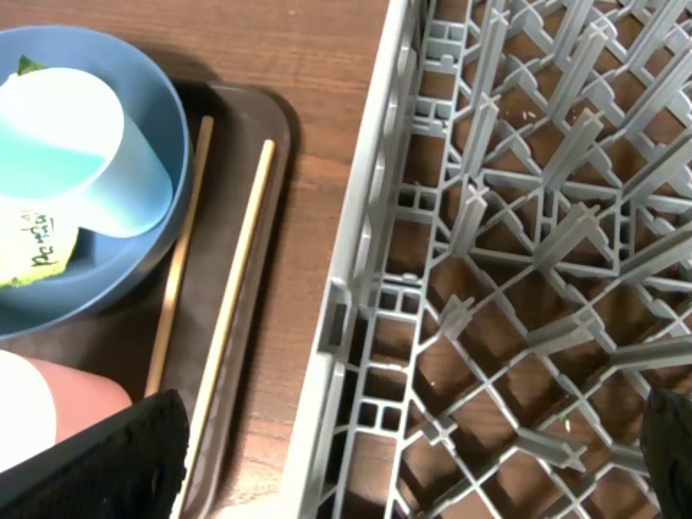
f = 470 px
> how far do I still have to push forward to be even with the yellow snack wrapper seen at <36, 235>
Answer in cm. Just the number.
19.7
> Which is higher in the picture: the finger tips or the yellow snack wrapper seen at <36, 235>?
the yellow snack wrapper seen at <36, 235>
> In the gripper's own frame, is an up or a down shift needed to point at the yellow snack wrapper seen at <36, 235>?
down
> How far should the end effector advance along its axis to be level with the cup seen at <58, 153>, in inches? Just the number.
7.6
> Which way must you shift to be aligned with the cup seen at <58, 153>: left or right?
left
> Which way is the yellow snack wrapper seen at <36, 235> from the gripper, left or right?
left
